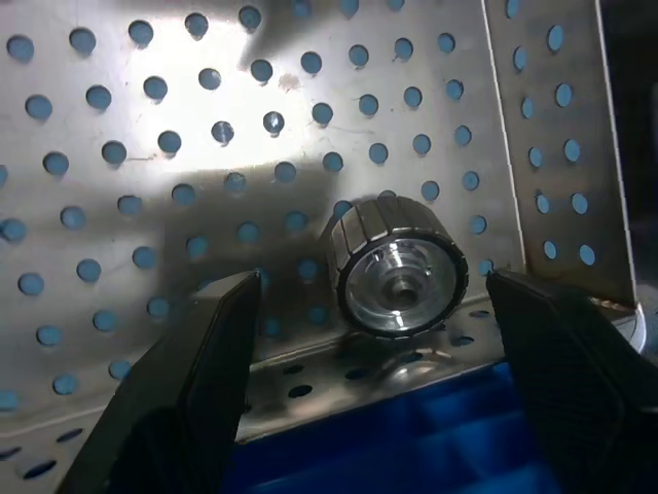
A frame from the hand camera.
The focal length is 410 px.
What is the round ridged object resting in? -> It is resting in a metal container full of small round holes.
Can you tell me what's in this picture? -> A round, ridged metallic piece with a hollow in its shiny end sits in a perforated metal tray or basket, with two dark gripper fingers reaching in from below and something blue at the bottom edge.
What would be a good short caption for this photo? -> Gripper approaching a ridged metallic cylinder
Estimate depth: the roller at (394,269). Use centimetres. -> 11.6 cm.
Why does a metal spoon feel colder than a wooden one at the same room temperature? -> Metal conducts heat away from your hand faster than wood does.
